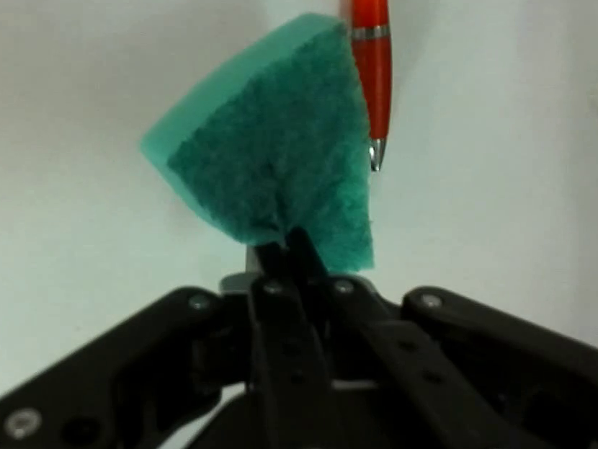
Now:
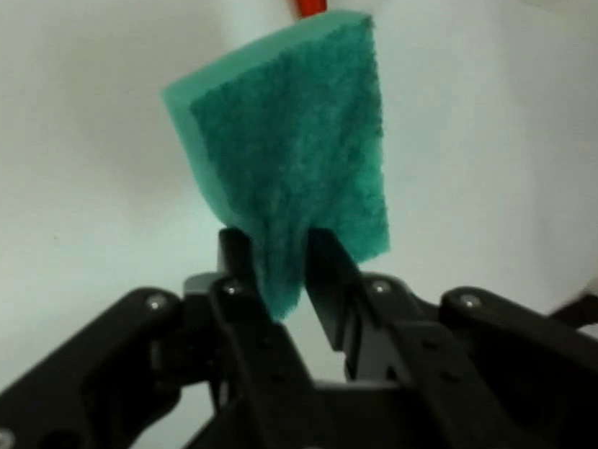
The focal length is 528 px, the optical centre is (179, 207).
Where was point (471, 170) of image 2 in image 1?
[503, 278]
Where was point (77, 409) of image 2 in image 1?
on the gripper
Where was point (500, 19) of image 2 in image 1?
[566, 139]
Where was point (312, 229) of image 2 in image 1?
moved
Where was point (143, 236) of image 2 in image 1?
hidden
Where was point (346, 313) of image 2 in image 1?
on the gripper
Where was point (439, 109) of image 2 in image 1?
[482, 222]
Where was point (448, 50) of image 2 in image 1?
[503, 168]
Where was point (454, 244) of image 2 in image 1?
hidden
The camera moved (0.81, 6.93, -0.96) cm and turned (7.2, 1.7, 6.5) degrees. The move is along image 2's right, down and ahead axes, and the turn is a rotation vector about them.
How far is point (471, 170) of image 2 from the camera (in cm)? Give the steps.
In image 1: (503, 278)
Lens distortion: small
With the camera's turn undone = (503, 278) rotated by (-7.2, -1.7, -6.5) degrees = (498, 308)
Shift in y = 308 - 170 = 138 px
Pixels from centre = 308 - 207 = 101 px
Depth = (focal length * move down - pixels from centre * move ahead) / shift = (528 * 6.93 - 101 * (-0.96)) / 138 = (3659.04 - (-96.96)) / 138 = 3756 / 138 = 27.2 cm
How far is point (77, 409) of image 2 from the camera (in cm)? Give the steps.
In image 1: it moves with the camera, so can't triangulate
Estimated depth ~ 8.8 cm
